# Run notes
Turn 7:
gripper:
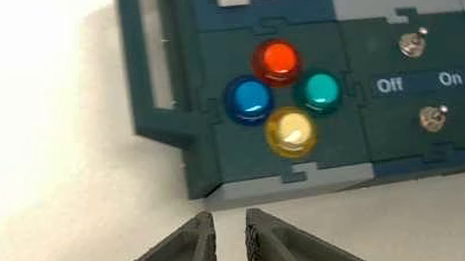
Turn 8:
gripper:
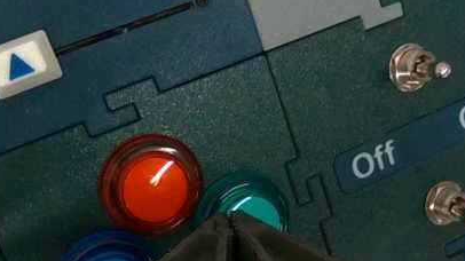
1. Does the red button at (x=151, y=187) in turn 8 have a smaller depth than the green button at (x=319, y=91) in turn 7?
Yes
